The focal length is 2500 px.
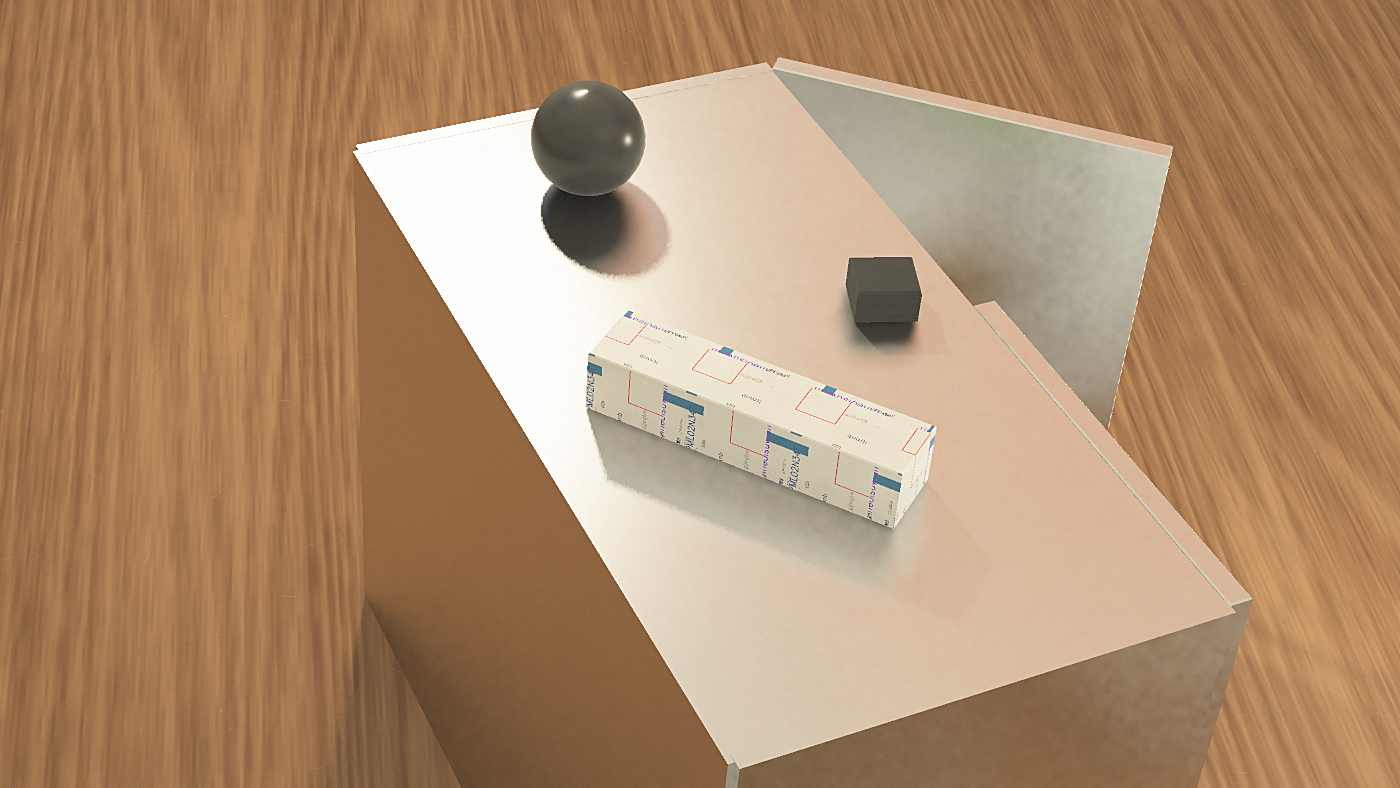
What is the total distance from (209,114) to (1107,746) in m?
1.166

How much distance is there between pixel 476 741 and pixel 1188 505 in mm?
604

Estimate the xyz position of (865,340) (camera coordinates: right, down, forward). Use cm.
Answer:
(9.1, -2.9, 137.9)

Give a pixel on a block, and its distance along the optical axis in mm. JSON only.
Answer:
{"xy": [883, 289], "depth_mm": 1379}

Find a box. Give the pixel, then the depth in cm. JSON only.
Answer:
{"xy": [760, 418], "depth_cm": 126.5}

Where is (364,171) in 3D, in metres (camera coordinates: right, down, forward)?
(-0.197, -0.131, 1.470)

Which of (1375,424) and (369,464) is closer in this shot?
(369,464)

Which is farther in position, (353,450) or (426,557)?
(353,450)

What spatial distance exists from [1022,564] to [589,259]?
32.3cm

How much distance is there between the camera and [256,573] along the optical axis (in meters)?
1.732

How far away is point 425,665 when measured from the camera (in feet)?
5.284

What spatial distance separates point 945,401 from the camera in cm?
134.4

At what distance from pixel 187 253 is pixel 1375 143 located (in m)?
1.048

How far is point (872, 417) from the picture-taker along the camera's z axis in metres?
1.271

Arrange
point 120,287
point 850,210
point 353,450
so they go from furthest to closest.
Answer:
point 120,287
point 353,450
point 850,210

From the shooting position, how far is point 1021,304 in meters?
1.638

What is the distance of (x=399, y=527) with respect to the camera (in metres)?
1.589

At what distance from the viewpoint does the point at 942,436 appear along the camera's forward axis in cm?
132.2

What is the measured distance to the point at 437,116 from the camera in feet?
7.124
